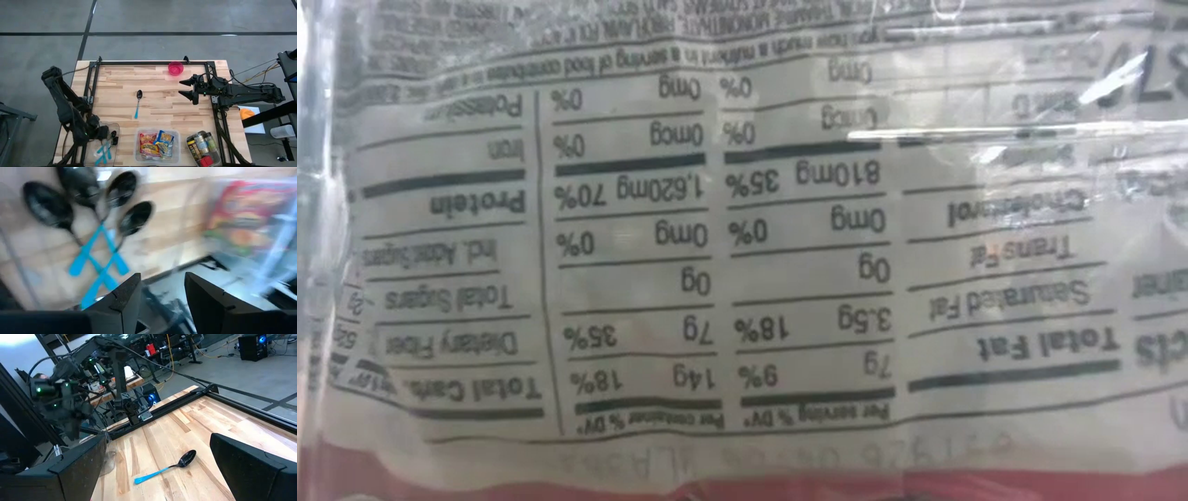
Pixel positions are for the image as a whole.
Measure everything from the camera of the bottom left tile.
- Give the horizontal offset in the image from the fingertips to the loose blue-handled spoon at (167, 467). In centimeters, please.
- Right: 5.1 cm.
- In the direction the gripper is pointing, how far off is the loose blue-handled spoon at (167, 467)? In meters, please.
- 0.275 m.
